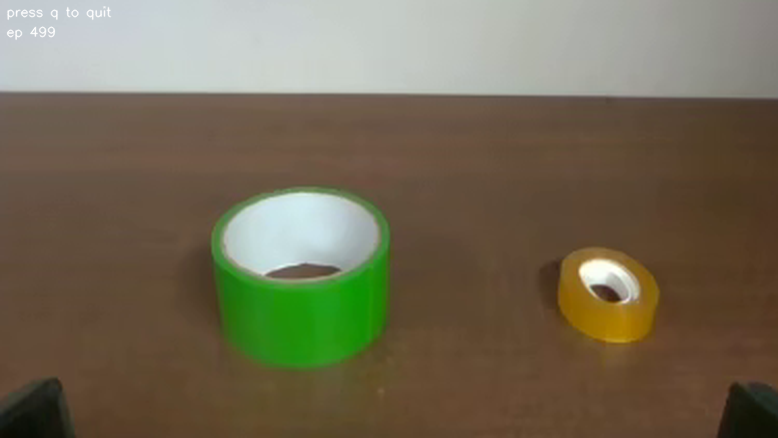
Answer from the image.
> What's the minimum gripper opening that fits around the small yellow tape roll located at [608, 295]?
Best guess: 51 millimeters.
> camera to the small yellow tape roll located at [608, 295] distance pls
Its depth is about 379 millimeters.
